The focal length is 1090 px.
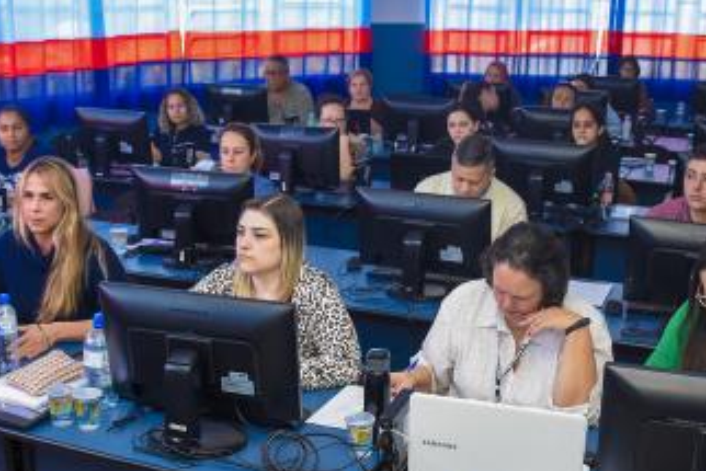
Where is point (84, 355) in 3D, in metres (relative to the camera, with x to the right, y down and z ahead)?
(-0.77, 0.34, 3.09)

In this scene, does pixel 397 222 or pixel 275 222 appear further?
pixel 397 222

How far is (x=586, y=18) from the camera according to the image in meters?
10.2

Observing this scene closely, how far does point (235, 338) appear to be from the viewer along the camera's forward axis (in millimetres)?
2564

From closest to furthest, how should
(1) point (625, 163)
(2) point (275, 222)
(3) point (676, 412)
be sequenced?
(3) point (676, 412)
(2) point (275, 222)
(1) point (625, 163)

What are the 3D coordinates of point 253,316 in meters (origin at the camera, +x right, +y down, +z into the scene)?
(-0.23, 0.19, 2.54)

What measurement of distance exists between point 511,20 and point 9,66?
493 cm

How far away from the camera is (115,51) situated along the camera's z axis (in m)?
7.78

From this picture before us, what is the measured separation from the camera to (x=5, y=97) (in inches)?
272

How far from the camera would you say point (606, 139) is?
20.0ft

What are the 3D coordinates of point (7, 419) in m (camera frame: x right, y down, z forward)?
(-0.91, 0.48, 2.83)

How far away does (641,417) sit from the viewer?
87.7 inches

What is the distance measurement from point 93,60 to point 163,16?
0.82 meters

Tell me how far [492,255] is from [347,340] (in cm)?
55

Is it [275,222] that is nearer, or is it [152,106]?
[275,222]

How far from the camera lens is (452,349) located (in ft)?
9.99

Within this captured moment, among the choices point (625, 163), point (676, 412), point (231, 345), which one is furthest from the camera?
point (625, 163)

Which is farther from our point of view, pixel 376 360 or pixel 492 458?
pixel 376 360

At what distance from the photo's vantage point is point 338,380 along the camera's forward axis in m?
3.11

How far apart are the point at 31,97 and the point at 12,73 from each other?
237 mm

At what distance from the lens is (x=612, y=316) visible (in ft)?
12.4

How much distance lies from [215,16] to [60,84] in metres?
1.71

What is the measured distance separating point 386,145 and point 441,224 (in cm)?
319
